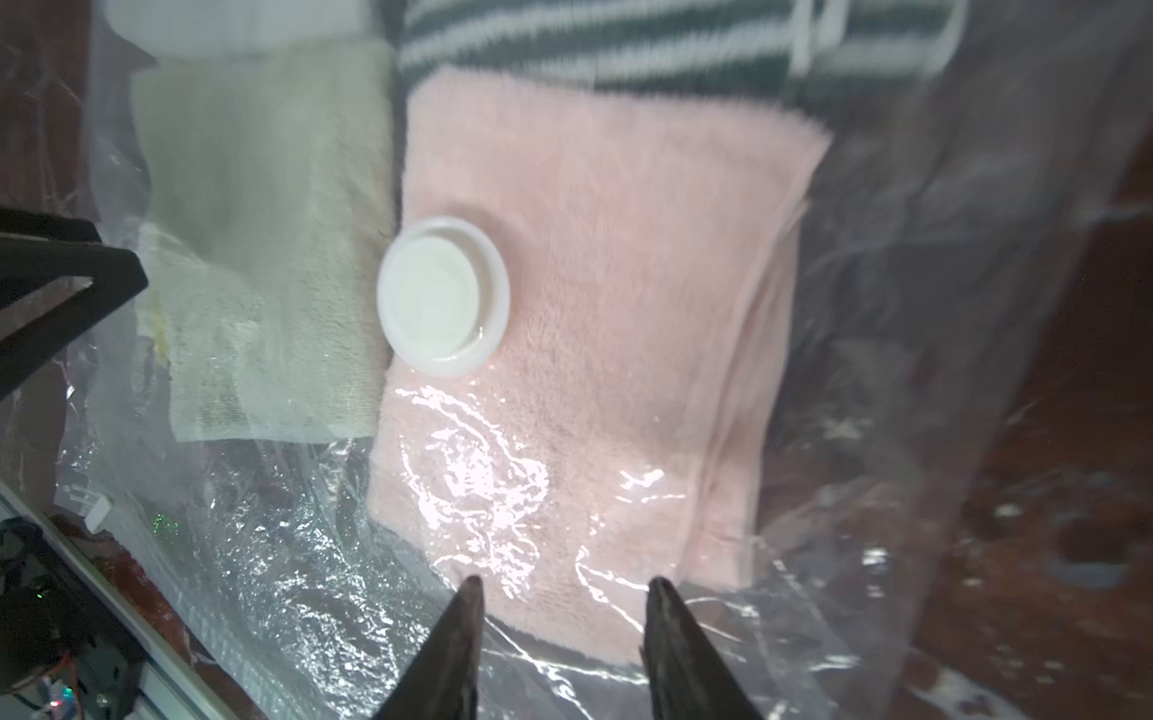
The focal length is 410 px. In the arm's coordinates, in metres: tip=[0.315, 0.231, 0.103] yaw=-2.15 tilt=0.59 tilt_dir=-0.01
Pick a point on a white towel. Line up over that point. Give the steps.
White towel: pixel (266, 138)
Going straight down, the gripper lands at: (619, 516)
Error right in the image ~ -0.161 m
Error up in the image ~ 0.148 m
Image right, in the arm's axes = (cos(yaw), sin(yaw)) = (cos(-2.15), sin(-2.15)) = (-0.547, -0.837)
Image up, in the arm's axes = (-sin(yaw), cos(yaw)) = (0.837, -0.547)
Move = error right * image right + error up * image up = -0.161 * (-0.547, -0.837) + 0.148 * (0.837, -0.547) = (0.212, 0.054) m
Target = tip + move = (0.315, 0.231) + (0.212, 0.054) = (0.527, 0.285) m
Distance to move = sqrt(0.212**2 + 0.054**2) = 0.219 m
Already lined up (within 0.02 m)? 0.219 >= 0.02, so no
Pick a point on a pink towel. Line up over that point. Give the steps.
Pink towel: pixel (566, 471)
Going straight down, the gripper lands at: (619, 516)
Error right in the image ~ -0.018 m
Error up in the image ~ 0.015 m
Image right, in the arm's axes = (cos(yaw), sin(yaw)) = (cos(-2.15), sin(-2.15)) = (-0.547, -0.837)
Image up, in the arm's axes = (-sin(yaw), cos(yaw)) = (0.837, -0.547)
Move = error right * image right + error up * image up = -0.018 * (-0.547, -0.837) + 0.015 * (0.837, -0.547) = (0.022, 0.007) m
Target = tip + move = (0.315, 0.231) + (0.022, 0.007) = (0.337, 0.238) m
Distance to move = sqrt(0.022**2 + 0.007**2) = 0.023 m
Already lined up (within 0.02 m)? 0.023 >= 0.02, so no
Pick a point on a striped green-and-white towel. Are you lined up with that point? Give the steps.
Striped green-and-white towel: pixel (626, 58)
Going straight down, the gripper lands at: (619, 516)
Error right in the image ~ 0.001 m
Error up in the image ~ 0.159 m
Image right, in the arm's axes = (cos(yaw), sin(yaw)) = (cos(-2.15), sin(-2.15)) = (-0.547, -0.837)
Image up, in the arm's axes = (-sin(yaw), cos(yaw)) = (0.837, -0.547)
Move = error right * image right + error up * image up = 0.001 * (-0.547, -0.837) + 0.159 * (0.837, -0.547) = (0.133, -0.088) m
Target = tip + move = (0.315, 0.231) + (0.133, -0.088) = (0.448, 0.143) m
Distance to move = sqrt(0.133**2 + (-0.088)**2) = 0.159 m
Lined up (within 0.02 m)? 0.159 >= 0.02, so no
